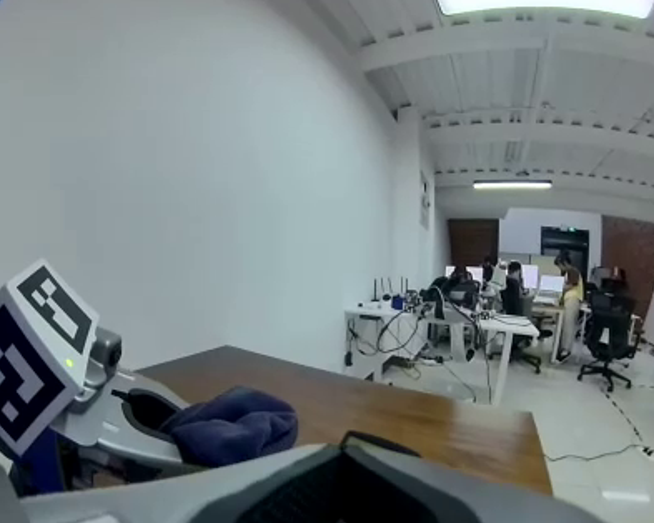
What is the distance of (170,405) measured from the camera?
0.541 ft

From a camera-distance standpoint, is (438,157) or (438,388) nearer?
(438,388)

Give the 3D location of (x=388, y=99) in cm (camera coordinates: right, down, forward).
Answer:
(64.7, -184.0, 264.9)

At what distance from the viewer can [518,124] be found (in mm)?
2437

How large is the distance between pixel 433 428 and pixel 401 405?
8.6 cm

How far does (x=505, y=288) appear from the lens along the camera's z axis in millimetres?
2342

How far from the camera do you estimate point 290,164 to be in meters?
1.406

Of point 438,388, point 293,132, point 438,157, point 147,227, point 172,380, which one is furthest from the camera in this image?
point 438,157

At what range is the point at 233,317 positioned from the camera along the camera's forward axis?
1058mm

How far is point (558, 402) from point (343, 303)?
208.9 cm

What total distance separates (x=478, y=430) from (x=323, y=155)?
1695 mm

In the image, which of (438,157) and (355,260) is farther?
(438,157)

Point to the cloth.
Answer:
(233, 420)

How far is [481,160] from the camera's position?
3.578 meters

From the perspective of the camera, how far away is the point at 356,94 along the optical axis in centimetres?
209.6

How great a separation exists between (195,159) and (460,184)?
4326 mm

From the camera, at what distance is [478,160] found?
11.823 ft

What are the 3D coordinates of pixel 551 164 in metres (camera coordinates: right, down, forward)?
(3.405, -1.726, 3.104)
